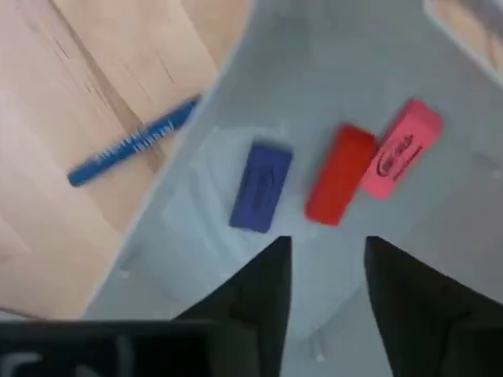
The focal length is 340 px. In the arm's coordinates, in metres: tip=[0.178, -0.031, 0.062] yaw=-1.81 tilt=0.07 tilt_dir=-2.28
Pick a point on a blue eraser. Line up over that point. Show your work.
Blue eraser: pixel (260, 185)
Where the gripper would land: (314, 174)
Gap right in the image ≈ -0.028 m
Gap up in the image ≈ -0.004 m
Image right, in the arm's axes = (cos(yaw), sin(yaw)) = (cos(-1.81), sin(-1.81)) = (-0.237, -0.972)
Image up, in the arm's axes = (-sin(yaw), cos(yaw)) = (0.972, -0.237)
Move = gap right · image right + gap up · image up = -0.028 · (-0.237, -0.972) + (-0.004) · (0.972, -0.237) = (0.003, 0.028) m
Goal = tip + move = (0.178, -0.031) + (0.003, 0.028) = (0.181, -0.003) m
Distance to move = √(0.003² + 0.028²) = 0.028 m
Lined up already (within 0.02 m)? 0.028 ≥ 0.02, so no
